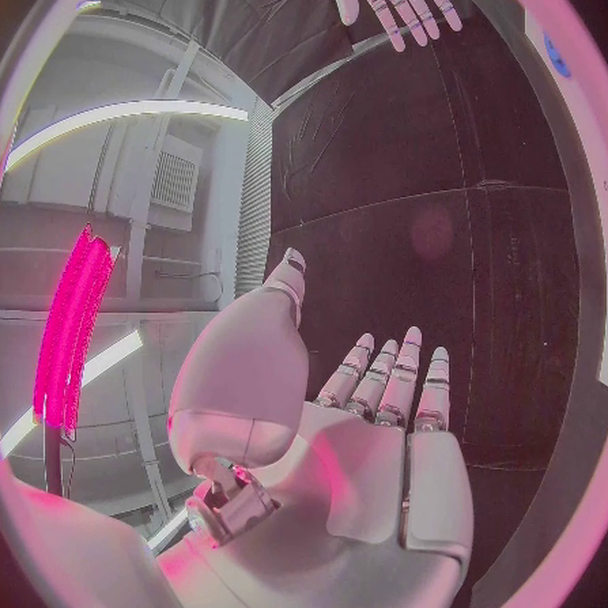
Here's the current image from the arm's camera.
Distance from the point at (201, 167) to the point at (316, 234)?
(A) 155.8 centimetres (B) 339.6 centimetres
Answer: (A)
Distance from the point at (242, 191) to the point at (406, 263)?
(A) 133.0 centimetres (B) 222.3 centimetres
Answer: (A)
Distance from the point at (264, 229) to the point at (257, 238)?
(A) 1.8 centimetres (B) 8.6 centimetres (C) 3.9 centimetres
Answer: (B)
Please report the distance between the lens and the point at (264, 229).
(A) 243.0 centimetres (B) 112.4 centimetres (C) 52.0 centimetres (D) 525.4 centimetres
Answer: (B)
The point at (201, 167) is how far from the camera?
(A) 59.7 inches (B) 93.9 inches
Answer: (A)
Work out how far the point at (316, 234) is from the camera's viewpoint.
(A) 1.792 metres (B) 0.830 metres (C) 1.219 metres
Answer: (B)
